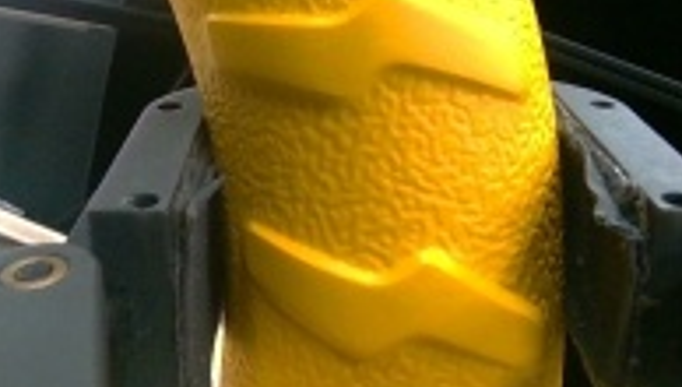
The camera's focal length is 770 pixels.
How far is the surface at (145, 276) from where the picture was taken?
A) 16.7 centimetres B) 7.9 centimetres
B)
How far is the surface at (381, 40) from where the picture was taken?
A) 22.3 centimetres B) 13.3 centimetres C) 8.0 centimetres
C)
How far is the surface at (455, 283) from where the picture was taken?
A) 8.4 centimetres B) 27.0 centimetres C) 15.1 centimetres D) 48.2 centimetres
A)
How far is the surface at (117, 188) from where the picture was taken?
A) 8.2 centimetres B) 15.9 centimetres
A)
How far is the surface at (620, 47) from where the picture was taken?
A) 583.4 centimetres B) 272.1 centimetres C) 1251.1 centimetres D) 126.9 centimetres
D)
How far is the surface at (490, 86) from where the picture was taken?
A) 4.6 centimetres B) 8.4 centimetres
B)
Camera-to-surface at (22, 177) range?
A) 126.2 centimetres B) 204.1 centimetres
B)
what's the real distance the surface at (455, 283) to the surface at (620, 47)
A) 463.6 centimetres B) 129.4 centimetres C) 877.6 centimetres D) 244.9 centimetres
B)
